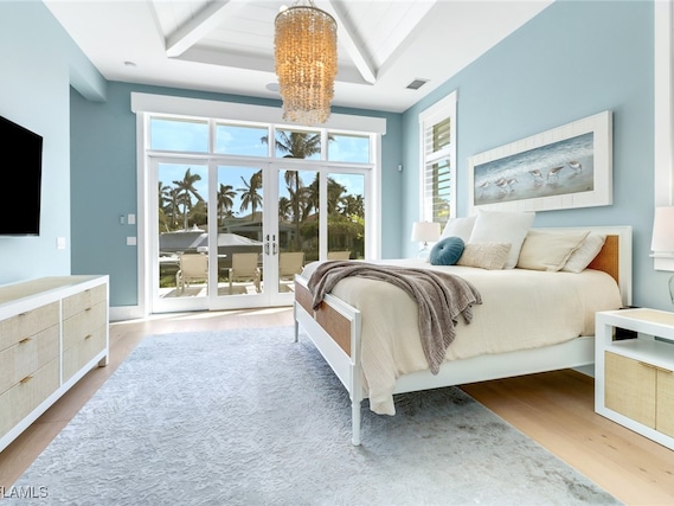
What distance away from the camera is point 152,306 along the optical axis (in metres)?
4.68

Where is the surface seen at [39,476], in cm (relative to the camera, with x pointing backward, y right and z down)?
(-153, -127, 95)

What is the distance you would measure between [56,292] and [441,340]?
2218 millimetres

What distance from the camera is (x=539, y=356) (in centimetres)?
208

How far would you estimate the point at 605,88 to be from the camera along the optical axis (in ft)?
8.24

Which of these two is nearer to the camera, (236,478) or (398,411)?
(236,478)

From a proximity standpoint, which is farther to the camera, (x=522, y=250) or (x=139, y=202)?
(x=139, y=202)

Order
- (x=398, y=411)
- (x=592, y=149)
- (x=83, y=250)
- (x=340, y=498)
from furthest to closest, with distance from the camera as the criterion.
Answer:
(x=83, y=250) → (x=592, y=149) → (x=398, y=411) → (x=340, y=498)

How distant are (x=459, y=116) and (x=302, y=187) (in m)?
2.30

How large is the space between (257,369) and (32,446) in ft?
4.31

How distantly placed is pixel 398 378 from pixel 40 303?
197cm

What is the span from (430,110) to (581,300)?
11.0ft

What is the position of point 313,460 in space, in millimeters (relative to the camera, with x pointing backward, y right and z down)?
(-1618, -108, 951)

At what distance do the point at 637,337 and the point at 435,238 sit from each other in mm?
2296

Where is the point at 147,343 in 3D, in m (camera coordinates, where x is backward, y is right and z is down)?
(-3.42, -1.82, 0.86)

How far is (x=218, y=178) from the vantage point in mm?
4830

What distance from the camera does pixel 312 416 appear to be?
2016mm

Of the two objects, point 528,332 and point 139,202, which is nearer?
point 528,332

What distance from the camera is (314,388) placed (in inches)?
93.8

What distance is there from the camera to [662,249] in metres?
1.80

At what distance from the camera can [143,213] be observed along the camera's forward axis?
4493 millimetres

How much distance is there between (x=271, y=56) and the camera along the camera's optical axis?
13.6 ft

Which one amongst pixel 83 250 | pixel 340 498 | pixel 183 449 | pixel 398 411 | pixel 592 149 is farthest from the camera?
pixel 83 250
